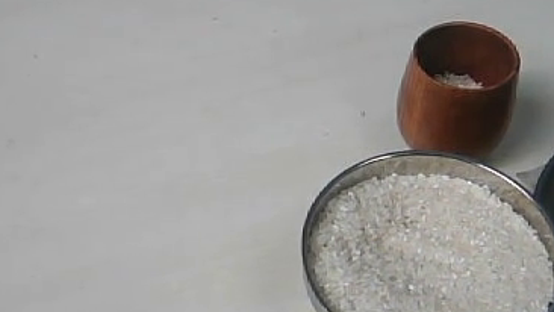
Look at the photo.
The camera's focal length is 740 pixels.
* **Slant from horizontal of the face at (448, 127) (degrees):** 87
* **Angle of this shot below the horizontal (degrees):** 48
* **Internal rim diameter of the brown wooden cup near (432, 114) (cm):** 6.6
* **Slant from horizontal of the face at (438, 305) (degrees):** 10
